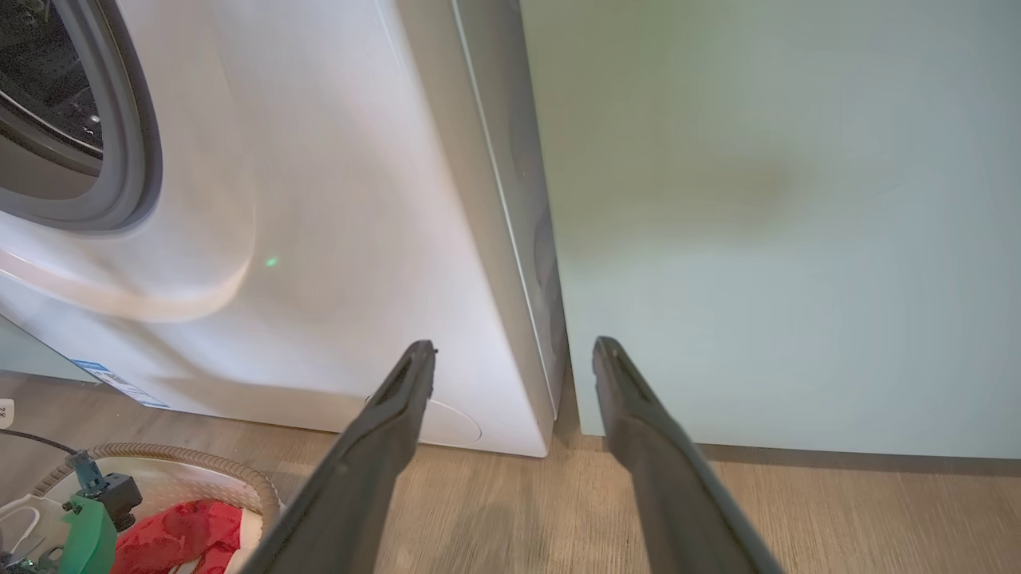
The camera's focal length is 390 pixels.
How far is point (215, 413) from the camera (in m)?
0.496
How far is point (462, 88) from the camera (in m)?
0.145
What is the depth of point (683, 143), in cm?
14.0
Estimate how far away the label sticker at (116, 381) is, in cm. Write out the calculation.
Actual size ≈ 11.4 cm
Endpoints: (81, 360), (160, 408)
Apparent size = √((160 − 81)² + (408 − 360)²) = 92 px
Depth = focal length × actual size / apparent size = 390 × 11.4 / 92 = 48.3 cm
